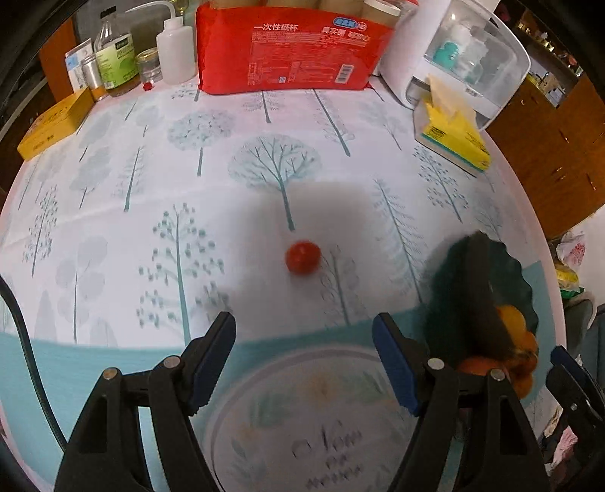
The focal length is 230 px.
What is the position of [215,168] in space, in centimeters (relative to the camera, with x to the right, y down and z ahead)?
(-8.8, -9.1, 21.6)

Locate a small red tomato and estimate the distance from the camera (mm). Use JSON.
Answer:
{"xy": [302, 257], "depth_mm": 173}

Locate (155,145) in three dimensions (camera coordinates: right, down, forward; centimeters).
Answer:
(-17.6, -13.5, 21.7)

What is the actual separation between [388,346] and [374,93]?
432mm

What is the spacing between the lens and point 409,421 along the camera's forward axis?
0.514 feet

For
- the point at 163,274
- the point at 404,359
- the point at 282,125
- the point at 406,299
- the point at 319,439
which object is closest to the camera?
the point at 404,359

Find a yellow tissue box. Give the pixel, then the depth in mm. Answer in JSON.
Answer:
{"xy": [454, 136], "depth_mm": 258}

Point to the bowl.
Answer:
(518, 280)

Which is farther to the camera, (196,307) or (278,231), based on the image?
(278,231)

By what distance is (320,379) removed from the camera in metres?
0.163

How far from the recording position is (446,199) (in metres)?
0.261

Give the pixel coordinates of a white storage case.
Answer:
(465, 52)

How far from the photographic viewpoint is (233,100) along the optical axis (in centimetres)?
26.5

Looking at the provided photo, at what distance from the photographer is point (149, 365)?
5.57 inches

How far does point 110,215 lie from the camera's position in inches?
6.98

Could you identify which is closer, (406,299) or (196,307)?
(196,307)

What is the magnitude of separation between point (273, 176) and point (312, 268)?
0.107 m

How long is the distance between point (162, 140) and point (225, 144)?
85mm

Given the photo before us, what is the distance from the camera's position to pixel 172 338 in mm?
154

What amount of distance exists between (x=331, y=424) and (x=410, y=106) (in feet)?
1.584

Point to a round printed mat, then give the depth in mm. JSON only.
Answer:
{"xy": [302, 416], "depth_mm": 149}

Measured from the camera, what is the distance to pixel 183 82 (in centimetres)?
27.5
